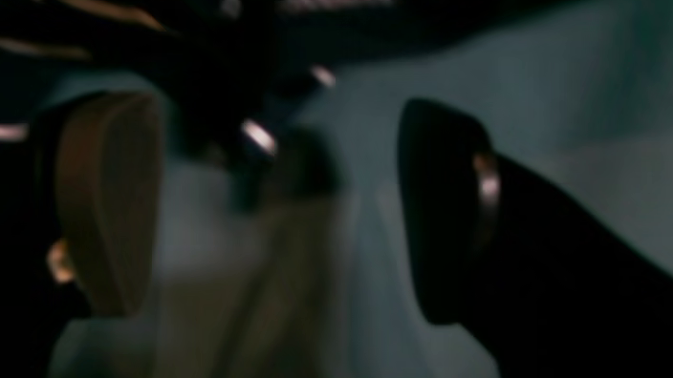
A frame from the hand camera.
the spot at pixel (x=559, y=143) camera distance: 0.129 meters
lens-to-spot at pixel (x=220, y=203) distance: 0.137 meters
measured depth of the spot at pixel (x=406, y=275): 0.132 meters
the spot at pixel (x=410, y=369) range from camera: 0.130 meters
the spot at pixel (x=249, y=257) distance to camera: 0.136 meters
